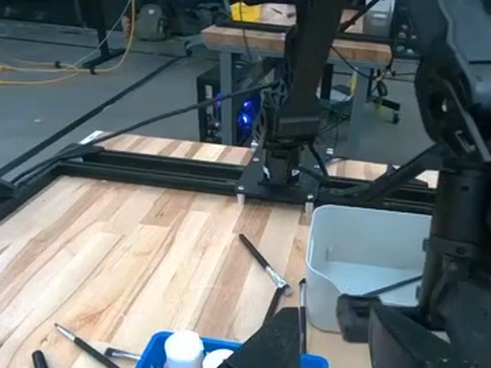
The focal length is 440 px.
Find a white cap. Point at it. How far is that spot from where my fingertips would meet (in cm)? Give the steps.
Where the fingertips would meet: pixel (340, 326), depth ~ 11.0 cm
White cap: pixel (183, 345), depth ~ 31.8 cm
Ahead = object depth - fingertip depth = 31.8 - 11.0 = 20.8 cm
Right of the fingertips ~ -9.4 cm
Down from the fingertips ~ 5.0 cm
Total distance = sqrt(ahead**2 + right**2 + down**2) = sqrt(20.8**2 + (-9.4)**2 + 5.0**2) = 23.4 cm
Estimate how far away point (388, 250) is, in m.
0.561
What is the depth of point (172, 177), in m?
0.717
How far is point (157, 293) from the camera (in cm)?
51.2
